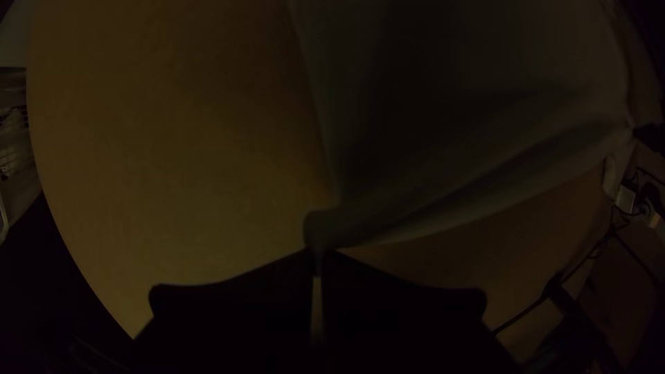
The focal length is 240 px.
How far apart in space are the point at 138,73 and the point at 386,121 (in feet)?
0.520

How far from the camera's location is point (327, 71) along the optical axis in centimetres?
11.8

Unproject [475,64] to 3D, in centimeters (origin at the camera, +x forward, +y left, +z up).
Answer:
(10.6, -9.6, 7.6)

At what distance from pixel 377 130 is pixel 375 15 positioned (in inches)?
2.52

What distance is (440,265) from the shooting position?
165 mm

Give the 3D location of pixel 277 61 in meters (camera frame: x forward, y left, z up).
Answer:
(0.115, 0.022, 0.069)

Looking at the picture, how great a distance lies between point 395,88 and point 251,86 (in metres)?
0.077

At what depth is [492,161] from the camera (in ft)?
0.424

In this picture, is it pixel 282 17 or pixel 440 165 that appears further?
pixel 440 165

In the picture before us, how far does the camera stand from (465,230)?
153mm

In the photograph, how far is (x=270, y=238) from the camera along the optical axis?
0.150m

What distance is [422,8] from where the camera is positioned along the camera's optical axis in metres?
0.096

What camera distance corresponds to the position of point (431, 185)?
0.436ft

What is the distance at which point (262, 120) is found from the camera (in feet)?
0.413

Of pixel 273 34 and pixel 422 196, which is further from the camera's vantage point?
pixel 422 196

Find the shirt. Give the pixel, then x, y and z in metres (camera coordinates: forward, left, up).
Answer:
[444, 167], at (0.129, -0.076, 0.014)

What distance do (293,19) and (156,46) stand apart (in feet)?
0.291
